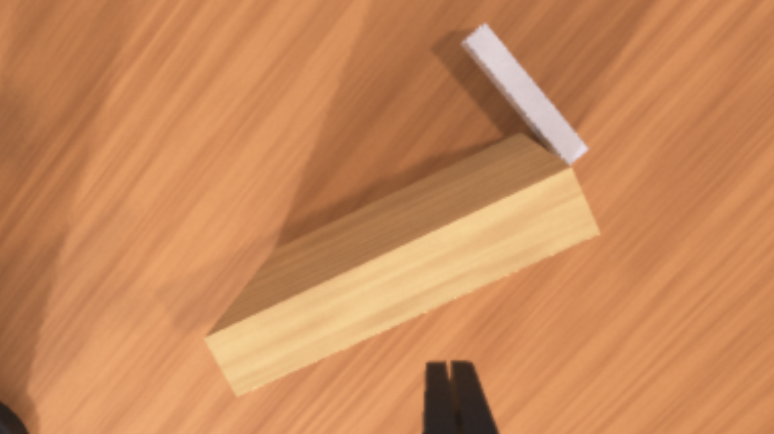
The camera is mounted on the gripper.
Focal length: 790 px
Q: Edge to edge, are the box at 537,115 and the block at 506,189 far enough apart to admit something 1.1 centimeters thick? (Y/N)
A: N
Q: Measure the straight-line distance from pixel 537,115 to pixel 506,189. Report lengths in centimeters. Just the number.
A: 10.7
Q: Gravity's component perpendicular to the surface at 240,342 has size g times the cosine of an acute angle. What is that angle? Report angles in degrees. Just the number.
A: 0
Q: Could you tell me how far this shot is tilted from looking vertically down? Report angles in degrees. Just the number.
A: 11
